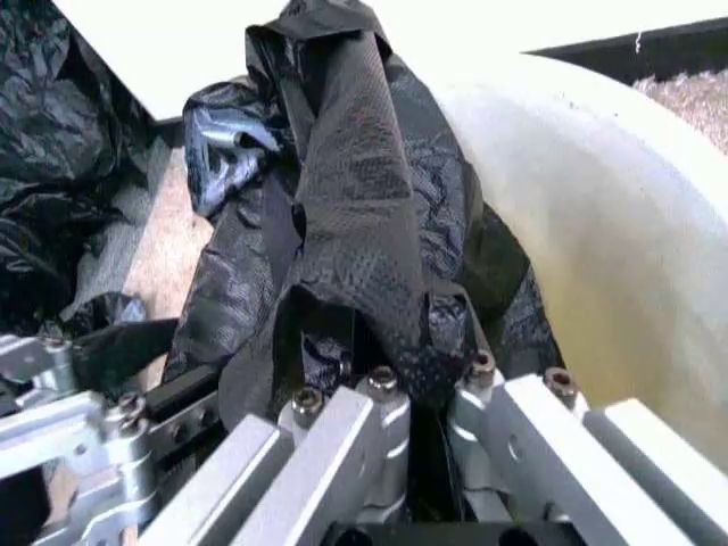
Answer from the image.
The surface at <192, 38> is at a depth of 55 centimeters.
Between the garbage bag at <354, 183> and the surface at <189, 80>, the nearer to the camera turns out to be the garbage bag at <354, 183>.
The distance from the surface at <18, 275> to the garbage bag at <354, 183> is 73 centimeters.
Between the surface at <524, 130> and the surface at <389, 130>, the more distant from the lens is the surface at <524, 130>.
